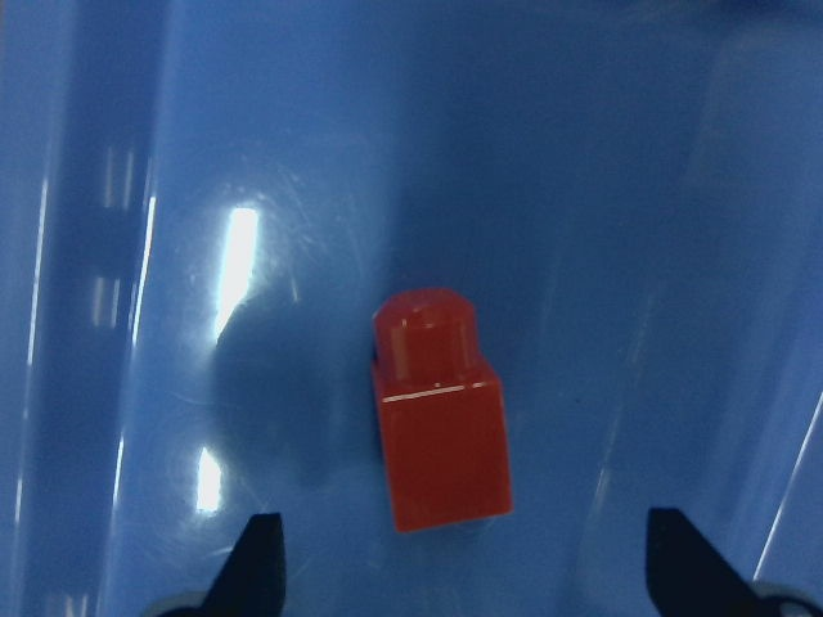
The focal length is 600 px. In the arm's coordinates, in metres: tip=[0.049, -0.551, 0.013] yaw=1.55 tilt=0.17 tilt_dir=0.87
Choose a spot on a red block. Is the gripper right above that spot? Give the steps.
Red block: pixel (439, 391)
Where the gripper would land: (445, 481)
Offset right in the picture ≈ -0.007 m
Offset up in the picture ≈ 0.041 m
Picture right, in the arm's axes = (cos(yaw), sin(yaw)) = (cos(1.55), sin(1.55)) = (0.021, 1.000)
Picture up, in the arm's axes = (-sin(yaw), cos(yaw)) = (-1.000, 0.021)
Move = offset right × picture right + offset up × picture up = -0.007 × (0.021, 1.000) + 0.041 × (-1.000, 0.021) = (-0.041, -0.006) m
Goal = tip + move = (0.049, -0.551) + (-0.041, -0.006) = (0.008, -0.557) m
Distance to move = √((-0.041)² + (-0.006)²) = 0.041 m
Lined up (within 0.02 m)? 0.041 ≥ 0.02, so no
